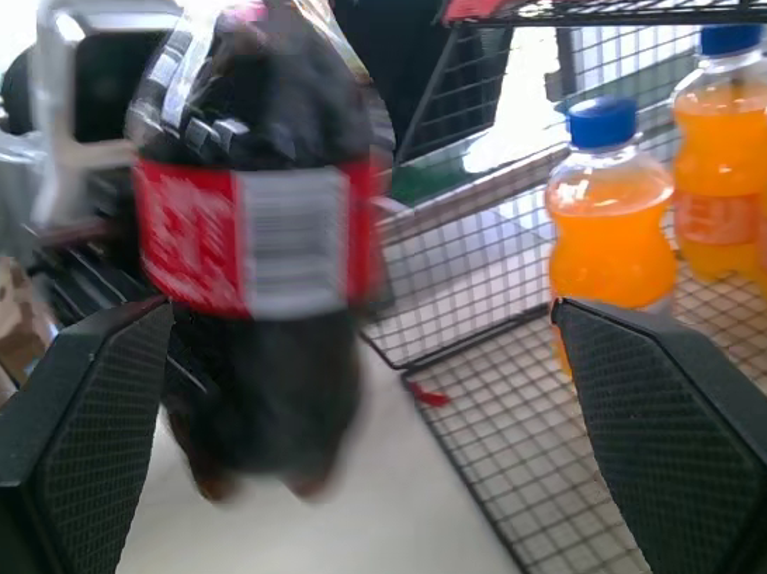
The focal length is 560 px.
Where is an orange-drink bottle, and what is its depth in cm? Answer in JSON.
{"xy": [610, 191], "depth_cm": 25.9}
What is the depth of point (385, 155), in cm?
12.6
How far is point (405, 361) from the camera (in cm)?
38.8
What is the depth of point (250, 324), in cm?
12.3
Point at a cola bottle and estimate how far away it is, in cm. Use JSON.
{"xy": [260, 125], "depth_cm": 11.0}
